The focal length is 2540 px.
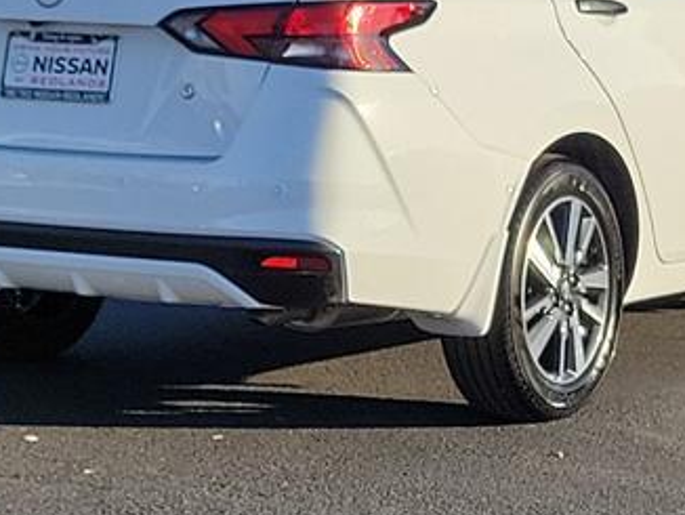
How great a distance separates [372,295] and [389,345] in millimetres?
1720

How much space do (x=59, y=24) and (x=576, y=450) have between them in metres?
1.71

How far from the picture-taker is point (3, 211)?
635 centimetres

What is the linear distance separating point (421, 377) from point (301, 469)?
119cm

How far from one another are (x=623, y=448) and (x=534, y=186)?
2.36ft

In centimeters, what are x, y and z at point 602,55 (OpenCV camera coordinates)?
(70, -55, 683)

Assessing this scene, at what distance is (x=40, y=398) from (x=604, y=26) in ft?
6.13

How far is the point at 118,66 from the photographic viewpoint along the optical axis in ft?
20.5

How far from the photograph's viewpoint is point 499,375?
6622 millimetres

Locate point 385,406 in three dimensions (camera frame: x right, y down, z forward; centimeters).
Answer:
(12, 41, 703)

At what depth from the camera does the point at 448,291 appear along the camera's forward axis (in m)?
6.31

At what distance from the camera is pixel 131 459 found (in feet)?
21.0

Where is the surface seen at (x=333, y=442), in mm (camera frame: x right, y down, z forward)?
(-24, 480, 6608)

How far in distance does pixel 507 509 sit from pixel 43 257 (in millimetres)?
1326

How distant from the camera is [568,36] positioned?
22.1ft

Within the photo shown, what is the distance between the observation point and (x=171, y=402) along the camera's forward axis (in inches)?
278

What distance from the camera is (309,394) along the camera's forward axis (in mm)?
7185

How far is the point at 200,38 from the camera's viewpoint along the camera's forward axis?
6.16 metres
